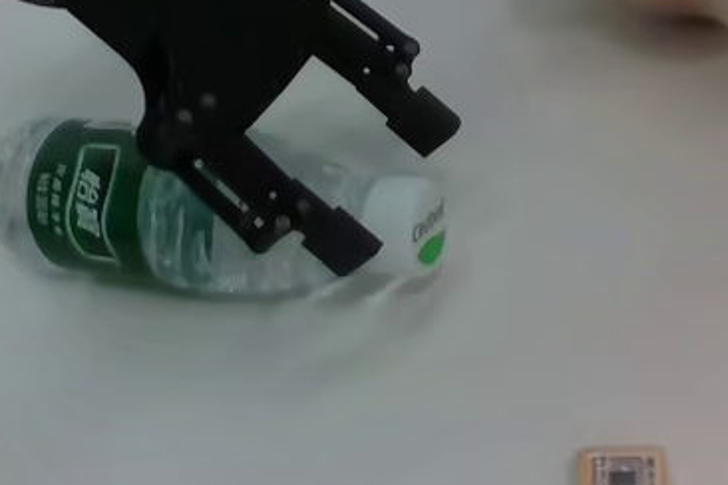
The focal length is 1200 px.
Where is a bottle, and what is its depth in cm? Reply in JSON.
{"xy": [72, 197], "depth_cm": 41.7}
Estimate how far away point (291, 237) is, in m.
0.396
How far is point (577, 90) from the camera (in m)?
0.459
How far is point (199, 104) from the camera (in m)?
0.345
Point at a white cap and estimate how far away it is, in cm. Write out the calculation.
Pixel: (404, 211)
Edge pixels: (403, 177), (403, 277)
Span in pixels = 277 - 177 = 100 px
True span ~ 3.2 cm
Distance = focal length * true span / span in pixels = 1200 * 3.2 / 100 = 38.4 cm
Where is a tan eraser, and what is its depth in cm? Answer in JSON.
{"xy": [621, 484], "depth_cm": 30.9}
